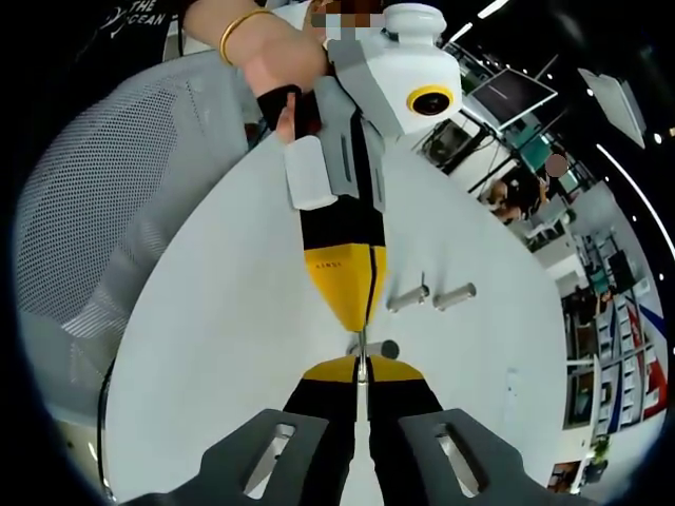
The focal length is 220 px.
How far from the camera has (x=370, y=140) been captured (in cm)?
13.2

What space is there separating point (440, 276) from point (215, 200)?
0.335 meters

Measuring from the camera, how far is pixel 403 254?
31.7 cm

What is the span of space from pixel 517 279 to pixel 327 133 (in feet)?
1.969

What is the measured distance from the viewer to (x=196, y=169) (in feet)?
0.727

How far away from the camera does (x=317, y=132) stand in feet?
0.274

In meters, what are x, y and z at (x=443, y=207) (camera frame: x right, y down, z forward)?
(0.191, -0.103, 0.429)

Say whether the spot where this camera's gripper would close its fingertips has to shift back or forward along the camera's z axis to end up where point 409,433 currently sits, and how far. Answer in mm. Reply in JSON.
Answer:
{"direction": "back", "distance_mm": 80}

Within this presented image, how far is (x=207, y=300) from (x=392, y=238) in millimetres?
253

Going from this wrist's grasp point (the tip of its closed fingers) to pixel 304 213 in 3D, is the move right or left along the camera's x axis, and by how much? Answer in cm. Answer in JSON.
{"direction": "left", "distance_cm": 2.5}

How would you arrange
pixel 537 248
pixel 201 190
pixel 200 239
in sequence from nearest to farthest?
pixel 200 239
pixel 201 190
pixel 537 248

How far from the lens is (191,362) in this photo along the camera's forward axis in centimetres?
14.8

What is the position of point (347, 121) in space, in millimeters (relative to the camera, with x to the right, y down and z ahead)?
(-2, -68, 98)

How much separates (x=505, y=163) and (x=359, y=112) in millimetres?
1937

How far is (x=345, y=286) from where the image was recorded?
97 mm

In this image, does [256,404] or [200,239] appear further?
[200,239]

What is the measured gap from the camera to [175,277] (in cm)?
17.2

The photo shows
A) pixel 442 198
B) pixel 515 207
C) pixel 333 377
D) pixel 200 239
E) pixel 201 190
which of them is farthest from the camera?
pixel 515 207

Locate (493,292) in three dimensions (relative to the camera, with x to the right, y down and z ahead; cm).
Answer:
(28.8, 7.3, 38.6)

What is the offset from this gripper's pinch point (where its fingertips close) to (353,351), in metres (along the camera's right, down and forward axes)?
(-0.002, 0.038, 0.094)

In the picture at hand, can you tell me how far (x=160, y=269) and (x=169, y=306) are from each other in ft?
0.134

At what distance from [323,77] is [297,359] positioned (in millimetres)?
223

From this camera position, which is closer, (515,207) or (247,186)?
(247,186)

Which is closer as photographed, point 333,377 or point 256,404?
point 333,377

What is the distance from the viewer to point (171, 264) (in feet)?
0.573

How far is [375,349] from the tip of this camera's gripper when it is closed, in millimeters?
55

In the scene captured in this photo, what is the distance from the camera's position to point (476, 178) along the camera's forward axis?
1.799 m
